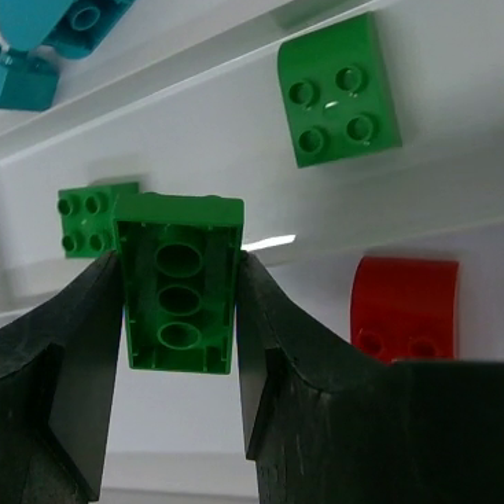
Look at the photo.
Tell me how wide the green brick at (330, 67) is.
0.033 meters.

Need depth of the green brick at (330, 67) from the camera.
0.174 meters.

